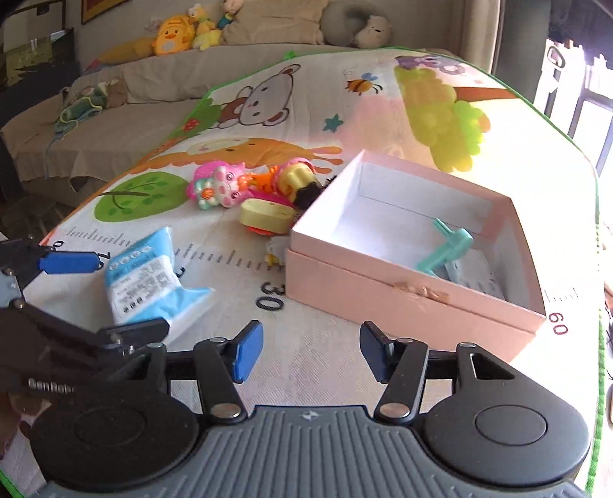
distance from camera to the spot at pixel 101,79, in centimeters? ~118 cm.
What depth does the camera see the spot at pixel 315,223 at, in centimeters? ~24 cm.
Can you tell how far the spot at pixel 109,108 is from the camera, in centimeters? ~120 cm.
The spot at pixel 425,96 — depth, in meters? ~0.44 m.
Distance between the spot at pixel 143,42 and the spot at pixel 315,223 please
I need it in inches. ~71 in.
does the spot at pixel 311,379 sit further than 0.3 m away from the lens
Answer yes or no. No.
